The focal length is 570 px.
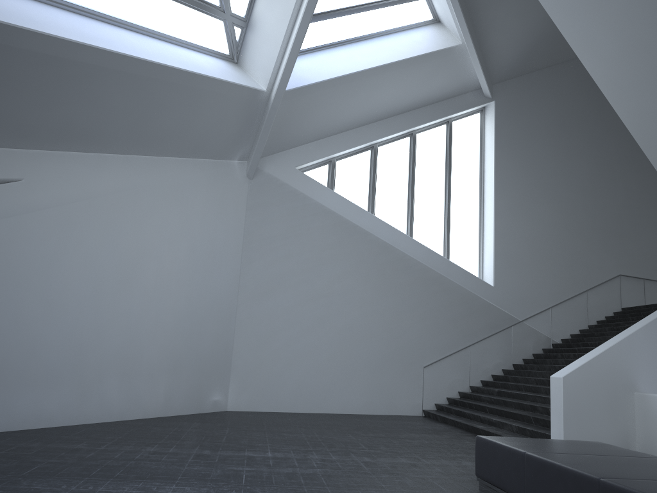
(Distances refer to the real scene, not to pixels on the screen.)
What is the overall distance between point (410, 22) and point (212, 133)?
6.60 metres

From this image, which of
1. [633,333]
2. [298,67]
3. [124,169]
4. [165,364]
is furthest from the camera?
[298,67]

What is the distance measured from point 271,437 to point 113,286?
3.81 meters

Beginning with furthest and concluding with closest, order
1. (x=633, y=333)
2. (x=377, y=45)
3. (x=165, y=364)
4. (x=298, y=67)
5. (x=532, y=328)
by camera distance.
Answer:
(x=532, y=328), (x=377, y=45), (x=298, y=67), (x=165, y=364), (x=633, y=333)

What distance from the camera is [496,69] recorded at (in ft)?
56.7

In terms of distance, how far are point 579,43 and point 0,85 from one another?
30.4 feet

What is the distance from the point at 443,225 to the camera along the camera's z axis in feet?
55.8

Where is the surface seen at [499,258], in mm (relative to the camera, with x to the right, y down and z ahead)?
(5085, 353, 16921)

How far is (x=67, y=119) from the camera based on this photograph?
351 inches

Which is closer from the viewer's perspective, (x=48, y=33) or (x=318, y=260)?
(x=48, y=33)

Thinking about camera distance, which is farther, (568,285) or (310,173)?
(568,285)

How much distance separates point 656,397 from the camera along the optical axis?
29.5 ft

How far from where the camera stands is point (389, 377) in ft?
48.7

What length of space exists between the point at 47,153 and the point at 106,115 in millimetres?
1125

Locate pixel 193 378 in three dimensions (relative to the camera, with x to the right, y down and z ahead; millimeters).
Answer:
(-2846, 2779, 11990)

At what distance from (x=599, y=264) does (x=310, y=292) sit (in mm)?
10199

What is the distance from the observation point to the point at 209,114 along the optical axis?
11.6m

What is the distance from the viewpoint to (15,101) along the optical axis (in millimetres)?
8019

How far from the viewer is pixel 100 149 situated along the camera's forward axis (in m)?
9.98

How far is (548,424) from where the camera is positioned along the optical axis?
10.2 m

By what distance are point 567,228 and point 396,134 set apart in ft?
21.6

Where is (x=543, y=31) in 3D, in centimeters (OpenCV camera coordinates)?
(643, -643, 1700)

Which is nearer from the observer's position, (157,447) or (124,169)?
(157,447)
